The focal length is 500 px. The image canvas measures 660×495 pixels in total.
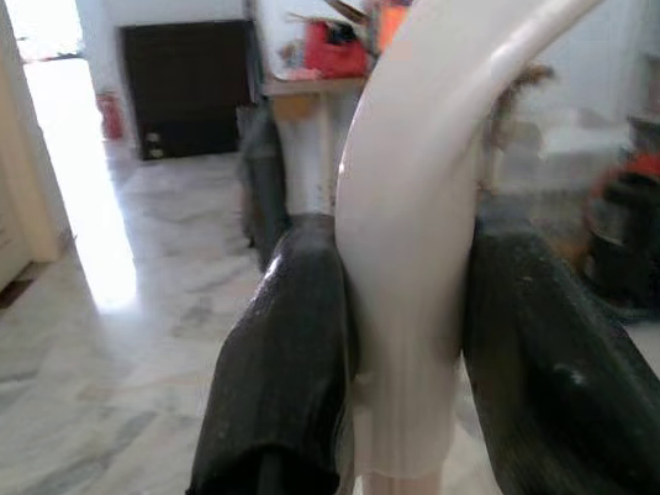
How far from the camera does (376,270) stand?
73 millimetres

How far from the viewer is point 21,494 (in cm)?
102.1

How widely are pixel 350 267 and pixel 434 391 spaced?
0.03 m

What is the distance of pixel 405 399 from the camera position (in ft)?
0.29

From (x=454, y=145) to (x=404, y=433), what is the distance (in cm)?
5.7

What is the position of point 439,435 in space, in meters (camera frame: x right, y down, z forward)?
(0.023, 0.038, 0.103)

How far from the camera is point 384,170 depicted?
2.66 inches

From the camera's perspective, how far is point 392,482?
106mm

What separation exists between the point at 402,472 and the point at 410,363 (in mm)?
35

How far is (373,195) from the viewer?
0.07 meters

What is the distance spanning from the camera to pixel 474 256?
73 mm

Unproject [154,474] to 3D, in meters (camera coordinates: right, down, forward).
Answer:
(-0.360, 0.466, 1.041)

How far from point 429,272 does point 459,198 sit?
0.01 m

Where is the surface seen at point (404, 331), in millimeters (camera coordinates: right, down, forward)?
(12, 13, 78)

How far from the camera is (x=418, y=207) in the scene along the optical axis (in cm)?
6.7

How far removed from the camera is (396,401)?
8.8 cm
